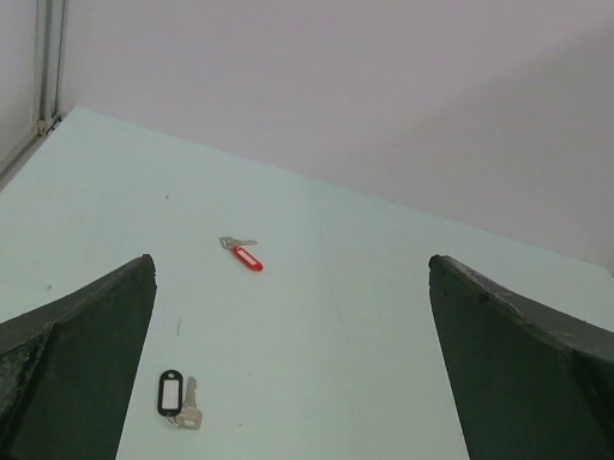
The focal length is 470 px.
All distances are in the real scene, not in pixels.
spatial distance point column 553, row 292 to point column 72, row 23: 0.91 meters
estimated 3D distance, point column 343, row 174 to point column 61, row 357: 0.78 meters
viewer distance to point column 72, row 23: 0.66 meters
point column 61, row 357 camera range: 0.09 meters
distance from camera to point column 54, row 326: 0.09 meters
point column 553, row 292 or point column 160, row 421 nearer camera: Point column 160, row 421
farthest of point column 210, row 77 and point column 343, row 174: Point column 343, row 174
